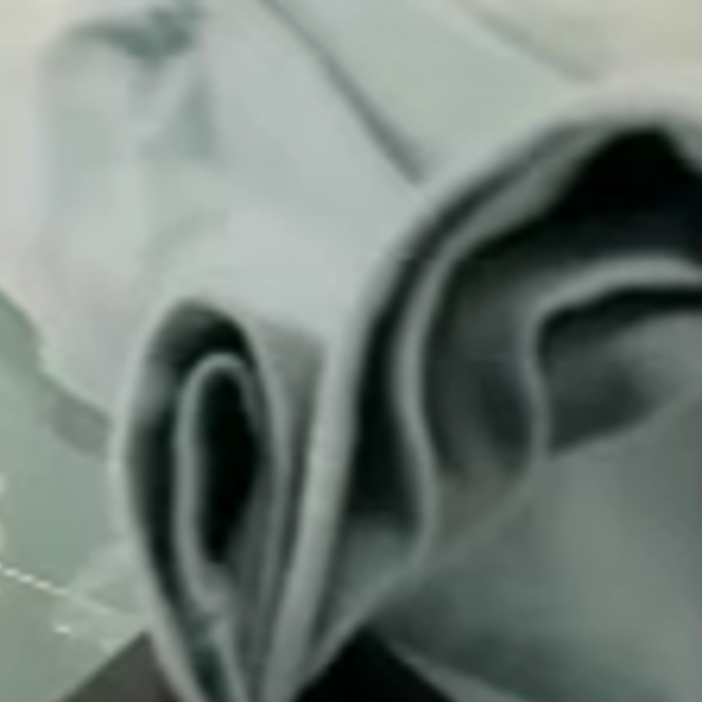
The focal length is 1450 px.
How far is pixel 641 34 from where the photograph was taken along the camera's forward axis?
41.4 cm

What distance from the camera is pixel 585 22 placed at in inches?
16.71

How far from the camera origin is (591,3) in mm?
424

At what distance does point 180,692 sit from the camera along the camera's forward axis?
0.498 feet
